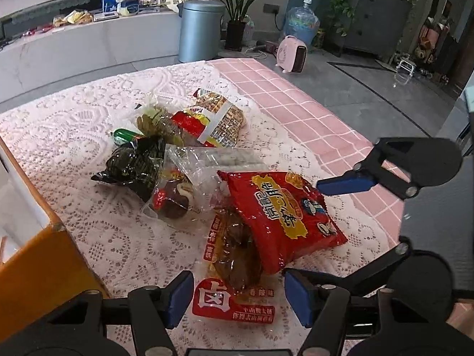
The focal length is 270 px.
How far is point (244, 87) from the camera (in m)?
0.432
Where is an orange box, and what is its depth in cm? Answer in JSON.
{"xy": [46, 268], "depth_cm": 9.4}
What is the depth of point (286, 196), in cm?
23.0
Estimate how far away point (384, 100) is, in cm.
172.0
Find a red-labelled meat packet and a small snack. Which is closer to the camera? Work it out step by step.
Red-labelled meat packet: at (288, 219), depth ≈ 21.2 cm
Small snack: at (214, 120), depth ≈ 28.3 cm
Depths: 21.2 < 28.3
Closer to the camera: red-labelled meat packet
